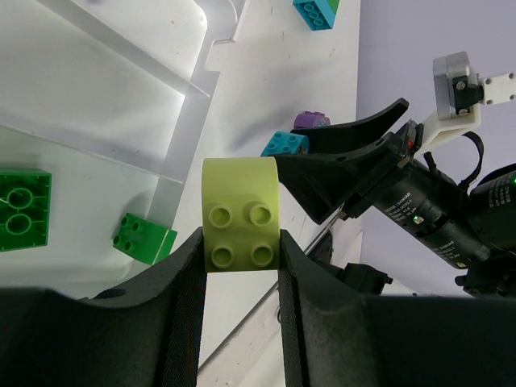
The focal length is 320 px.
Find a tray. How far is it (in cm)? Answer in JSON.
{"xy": [186, 122], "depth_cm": 28.7}
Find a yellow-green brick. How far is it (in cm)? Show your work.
Location: (239, 189)
Edge pixels: (239, 158), (242, 270)
Span in the image = sqrt((242 - 239)^2 + (270 - 158)^2) = 112 px
Physical span: about 4.8 cm
Depth = focal length * physical span / span in the image = 320 * 4.8 / 112 = 13.7 cm
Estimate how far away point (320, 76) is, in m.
0.507
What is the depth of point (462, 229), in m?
0.264
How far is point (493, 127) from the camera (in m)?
0.567
